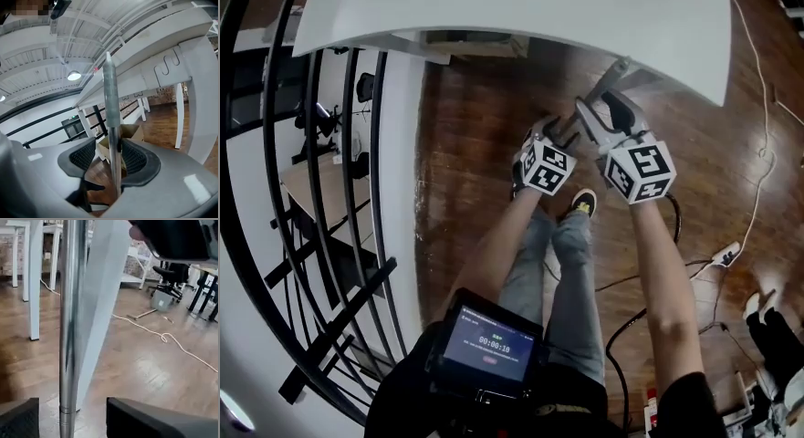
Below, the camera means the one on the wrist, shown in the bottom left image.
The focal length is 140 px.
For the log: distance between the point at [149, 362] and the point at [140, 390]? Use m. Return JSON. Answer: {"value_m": 0.259}
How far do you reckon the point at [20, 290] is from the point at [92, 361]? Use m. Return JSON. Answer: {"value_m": 1.445}
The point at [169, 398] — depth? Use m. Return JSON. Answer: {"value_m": 0.712}
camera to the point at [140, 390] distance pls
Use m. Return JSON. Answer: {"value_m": 0.706}
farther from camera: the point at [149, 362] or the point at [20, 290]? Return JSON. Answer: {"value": "point at [20, 290]"}
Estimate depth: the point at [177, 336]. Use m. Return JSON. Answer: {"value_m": 1.391}
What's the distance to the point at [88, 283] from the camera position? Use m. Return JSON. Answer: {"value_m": 0.257}
